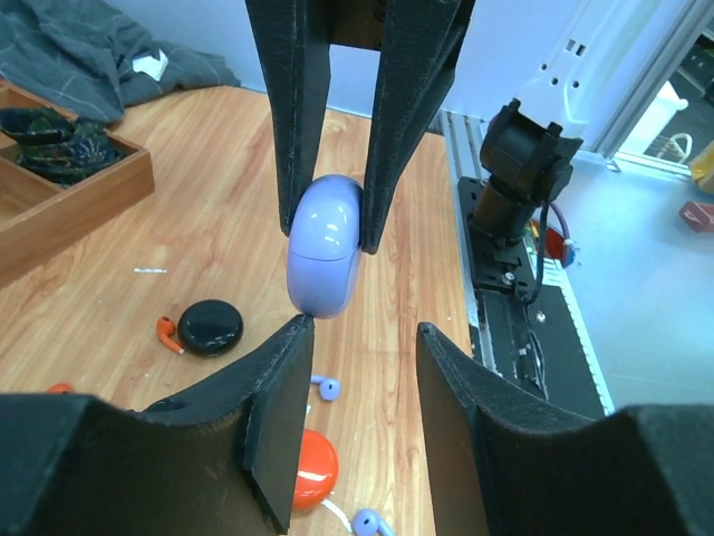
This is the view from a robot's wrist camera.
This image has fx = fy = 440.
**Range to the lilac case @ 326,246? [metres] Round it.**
0.13 m

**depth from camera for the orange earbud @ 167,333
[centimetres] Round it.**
33 cm

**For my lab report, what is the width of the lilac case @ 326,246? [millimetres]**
22 mm

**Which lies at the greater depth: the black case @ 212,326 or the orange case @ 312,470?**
the black case

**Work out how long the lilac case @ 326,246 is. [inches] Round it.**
2 in

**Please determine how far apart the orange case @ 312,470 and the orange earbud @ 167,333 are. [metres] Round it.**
0.15 m

